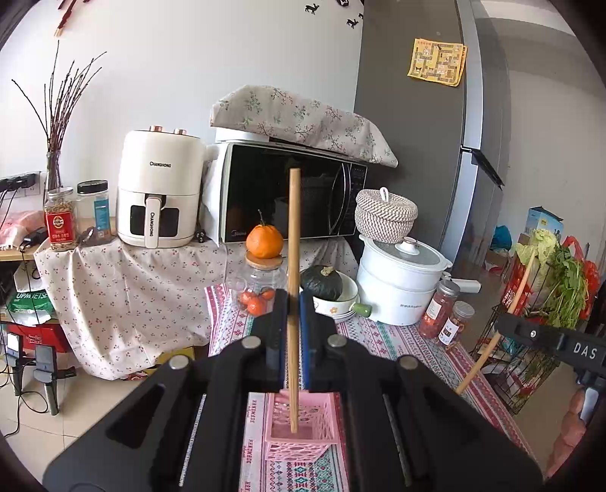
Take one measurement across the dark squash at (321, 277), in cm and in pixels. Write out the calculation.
Real span ≈ 7.6 cm
Edges: (318, 298), (324, 265)
Span in pixels = √((324 - 318)² + (298 - 265)²) = 34 px
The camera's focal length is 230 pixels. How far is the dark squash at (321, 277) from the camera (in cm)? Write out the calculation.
Depth = focal length · real span / span in pixels = 230 · 7.6 / 34 = 51.4 cm
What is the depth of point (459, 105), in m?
0.529
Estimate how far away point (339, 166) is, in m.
0.656
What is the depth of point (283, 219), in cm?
63.1
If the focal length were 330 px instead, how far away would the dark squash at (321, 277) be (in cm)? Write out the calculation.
Depth = focal length · real span / span in pixels = 330 · 7.6 / 34 = 73.8 cm
